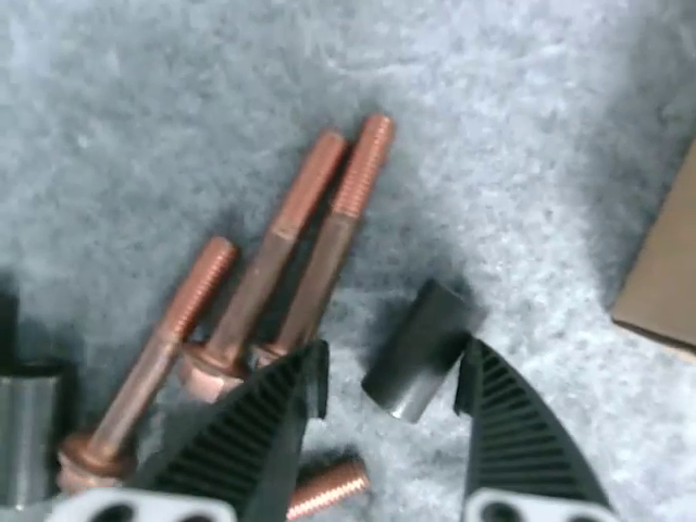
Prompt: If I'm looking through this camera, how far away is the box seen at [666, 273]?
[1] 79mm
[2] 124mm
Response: 2

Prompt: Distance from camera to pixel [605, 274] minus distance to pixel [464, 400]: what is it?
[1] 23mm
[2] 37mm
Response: 1

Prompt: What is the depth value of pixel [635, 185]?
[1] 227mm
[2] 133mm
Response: 2

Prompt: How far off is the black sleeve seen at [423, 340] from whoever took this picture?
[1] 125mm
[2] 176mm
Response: 1

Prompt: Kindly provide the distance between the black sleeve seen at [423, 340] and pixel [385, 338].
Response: 16mm.

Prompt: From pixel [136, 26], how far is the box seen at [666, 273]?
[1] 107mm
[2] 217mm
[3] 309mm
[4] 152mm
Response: 4

